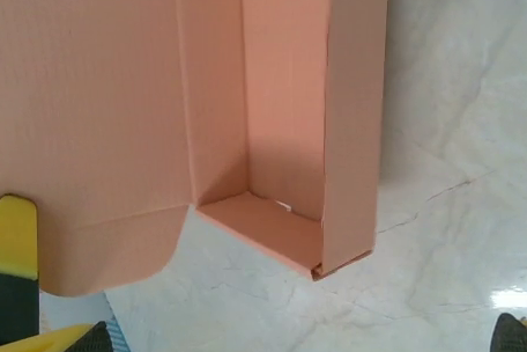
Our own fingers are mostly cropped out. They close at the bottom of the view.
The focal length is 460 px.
In the tool frame, the box at 279,68 is offset from the fingertips by 1 cm left, 2 cm up and 17 cm forward.
